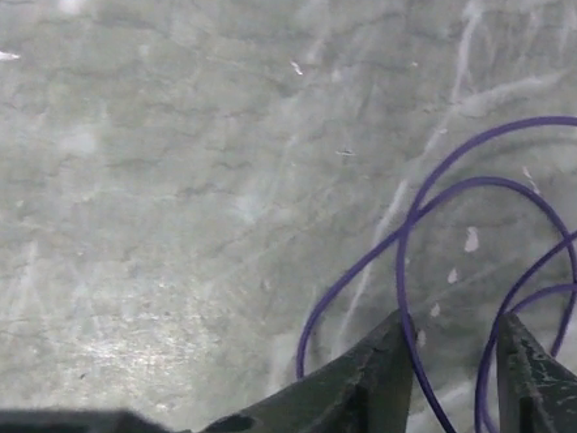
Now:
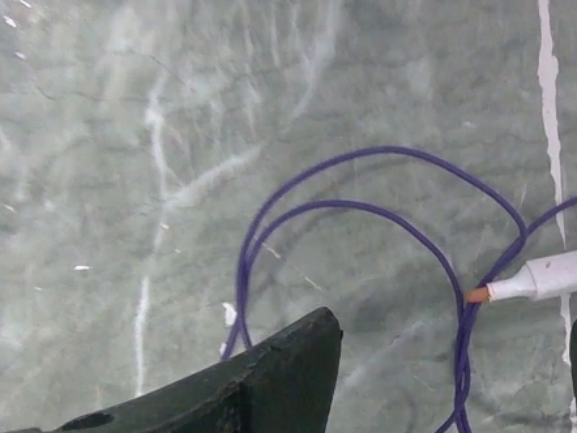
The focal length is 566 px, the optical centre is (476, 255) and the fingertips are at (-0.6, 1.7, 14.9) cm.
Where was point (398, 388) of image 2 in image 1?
out of view
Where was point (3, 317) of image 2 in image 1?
[246, 186]
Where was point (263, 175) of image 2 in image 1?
[553, 104]
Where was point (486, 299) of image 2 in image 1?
out of view
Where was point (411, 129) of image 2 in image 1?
out of view
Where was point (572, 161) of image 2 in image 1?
out of view
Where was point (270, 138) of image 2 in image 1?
[573, 68]
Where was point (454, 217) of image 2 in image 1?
out of view
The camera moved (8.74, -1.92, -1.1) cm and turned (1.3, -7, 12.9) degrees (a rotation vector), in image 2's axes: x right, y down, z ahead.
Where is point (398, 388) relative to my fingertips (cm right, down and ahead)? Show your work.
In image 1: out of view, so can't triangulate
Depth by eye ≈ 17.6 cm
Right of the camera = (x - centre x) · depth / focal length = (398 - 476) · 17.6 / 566 = -2.4 cm
Down from the camera = (y - centre y) · depth / focal length = (388 - 255) · 17.6 / 566 = 4.1 cm
Offset = (right, down, depth) - fingertips = (-2.4, 4.1, 17.6) - (-0.6, 1.7, 14.9) = (-1.8, 2.4, 2.7) cm
Between the fingers? no
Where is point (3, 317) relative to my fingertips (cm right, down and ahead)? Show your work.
In image 1: (246, 186)
Lens distortion: small
With the camera's turn undone = (246, 186) rotated by (-1.3, 7, -12.9) degrees = (315, 245)
Disparity in x = 315 - 3 = 312 px
Pixels from centre = 315 - 476 = -161 px
Depth = (focal length · move right - pixels from centre · move ahead) / disparity = (566 · 8.74 - (-161) · (-1.1)) / 312 = (4946.84 - 177.1) / 312 = 4769.74 / 312 = 15.3 cm
Right of the camera ≈ -13.0 cm
Down from the camera ≈ 1.7 cm
Offset = (right, down, depth) - fingertips = (-13.0, 1.7, 15.3) - (-0.6, 1.7, 14.9) = (-12.4, 0.0, 0.4) cm
Between the fingers? no
